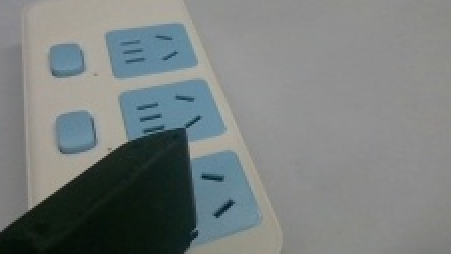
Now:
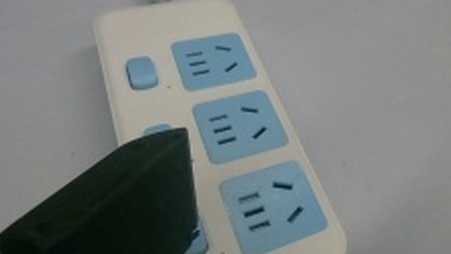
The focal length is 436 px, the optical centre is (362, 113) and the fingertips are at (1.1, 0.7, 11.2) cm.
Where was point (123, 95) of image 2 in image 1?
[41, 81]
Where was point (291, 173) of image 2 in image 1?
[225, 163]
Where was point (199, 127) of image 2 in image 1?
[124, 114]
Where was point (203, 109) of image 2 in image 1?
[131, 96]
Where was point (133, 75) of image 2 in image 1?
[56, 61]
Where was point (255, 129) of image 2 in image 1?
[189, 117]
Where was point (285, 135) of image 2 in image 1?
[223, 124]
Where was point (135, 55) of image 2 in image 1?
[62, 41]
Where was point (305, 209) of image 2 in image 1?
[237, 202]
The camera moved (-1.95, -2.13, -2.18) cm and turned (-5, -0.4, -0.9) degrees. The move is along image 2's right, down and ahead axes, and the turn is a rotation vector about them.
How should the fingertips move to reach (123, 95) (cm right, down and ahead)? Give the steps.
Same point in image 1: (41, 81)
Lens distortion: small
Corrected for the turn = (41, 81) rotated by (5, 0.4, 0.9) degrees = (43, 38)
Shift in x = 43 - 123 = -80 px
Pixels from centre = 43 - 362 = -319 px
Depth = (focal length × move right - pixels from centre × move ahead) / shift = (436 × (-1.95) - (-319) × (-2.18)) / (-80) = (-850.2 - 695.42) / (-80) = -1545.62 / (-80) = 19.3 cm
Right of the camera = (x - centre x) × depth / focal length = (123 - 362) × 19.3 / 436 = -10.6 cm
Down from the camera = (y - centre y) × depth / focal length = (95 - 113) × 19.3 / 436 = -0.8 cm
From the fingertips = (right, down, depth) - fingertips = (-10.6, -0.8, 19.3) - (1.1, 0.7, 11.2) = (-11.7, -1.5, 8.1) cm
Is that point where the fingertips would close? no
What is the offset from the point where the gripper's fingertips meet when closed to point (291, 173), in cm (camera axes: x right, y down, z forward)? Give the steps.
Same point in image 1: (225, 163)
Lens distortion: small
Corrected for the turn = (225, 163) rotated by (5, 0.4, 0.9) degrees = (229, 123)
Shift in x = 229 - 291 = -62 px
Pixels from centre = 229 - 362 = -133 px
Depth = (focal length × move right - pixels from centre × move ahead) / shift = (436 × (-1.95) - (-133) × (-2.18)) / (-62) = (-850.2 - 289.94) / (-62) = -1140.14 / (-62) = 18.4 cm
Right of the camera = (x - centre x) × depth / focal length = (291 - 362) × 18.4 / 436 = -3.0 cm
Down from the camera = (y - centre y) × depth / focal length = (173 - 113) × 18.4 / 436 = 2.5 cm
From the fingertips = (right, down, depth) - fingertips = (-3.0, 2.5, 18.4) - (1.1, 0.7, 11.2) = (-4.1, 1.8, 7.2) cm
Is that point where the fingertips would close? no
